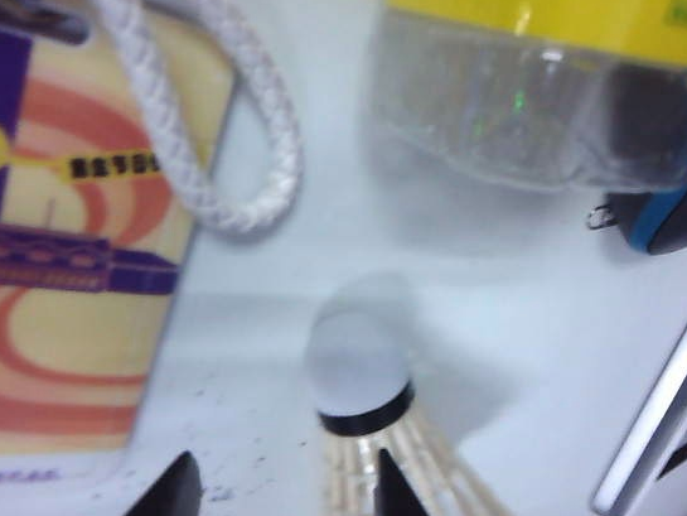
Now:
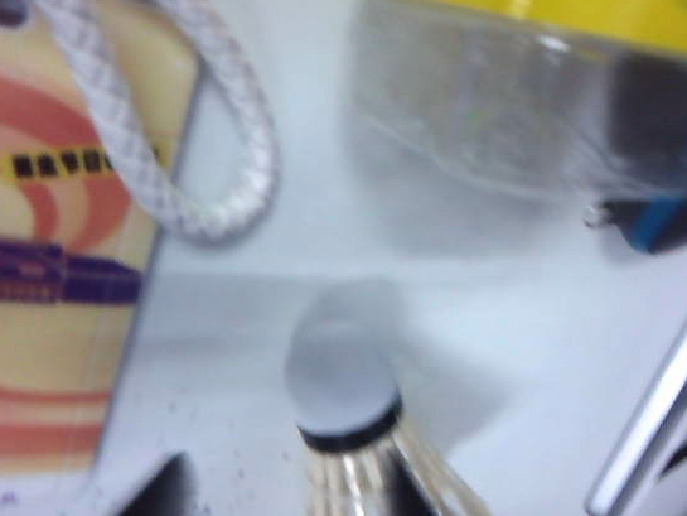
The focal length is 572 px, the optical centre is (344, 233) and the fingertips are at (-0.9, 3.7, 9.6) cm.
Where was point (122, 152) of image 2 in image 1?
[170, 154]
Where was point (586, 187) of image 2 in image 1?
[584, 184]
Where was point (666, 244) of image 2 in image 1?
[664, 244]
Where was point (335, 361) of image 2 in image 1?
[352, 351]
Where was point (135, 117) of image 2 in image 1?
[182, 124]
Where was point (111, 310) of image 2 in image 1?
[150, 300]
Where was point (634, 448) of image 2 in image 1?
[636, 446]
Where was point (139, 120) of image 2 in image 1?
[185, 126]
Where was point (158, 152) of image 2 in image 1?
[200, 154]
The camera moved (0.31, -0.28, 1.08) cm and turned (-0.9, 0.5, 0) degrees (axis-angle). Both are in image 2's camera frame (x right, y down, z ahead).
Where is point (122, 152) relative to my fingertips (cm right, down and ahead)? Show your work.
Match in image 1: (170, 154)
Lens distortion: small
With the camera's turn undone = (170, 154) rotated by (0.9, -0.5, 0) degrees = (164, 145)
Disparity in x = 164 − 122 = 42 px
Pixels from centre = 164 − 344 = -180 px
Depth = (focal length × move right − pixels from centre × move ahead) ÷ disparity = (572 × 0.31 − (-180) × 1.08) ÷ 42 = (177.32 − (-194.4)) ÷ 42 = 371.72 ÷ 42 = 8.9 cm
Right of the camera = (x − centre x) × depth ÷ focal length = (122 − 344) × 8.9 ÷ 572 = -3.5 cm
Down from the camera = (y − centre y) × depth ÷ focal length = (152 − 233) × 8.9 ÷ 572 = -1.3 cm
Offset = (right, down, depth) − fingertips = (-3.5, -1.3, 8.9) − (-0.9, 3.7, 9.6) = (-2.6, -5.0, -0.7) cm
Is that point where the fingertips would close? no
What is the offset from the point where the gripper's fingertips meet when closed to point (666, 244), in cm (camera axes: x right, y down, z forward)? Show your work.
Match in image 1: (664, 244)
Lens distortion: small, but the parallax is too slight for a reliable depth
Estimated depth ≈ 17.6 cm
Right of the camera = (x − centre x) × depth ÷ focal length = (666 − 344) × 17.6 ÷ 572 = 9.9 cm
Down from the camera = (y − centre y) × depth ÷ focal length = (244 − 233) × 17.6 ÷ 572 = 0.3 cm
Offset = (right, down, depth) − fingertips = (9.9, 0.3, 17.6) − (-0.9, 3.7, 9.6) = (10.8, -3.4, 8.0) cm
Is that point where the fingertips would close? no
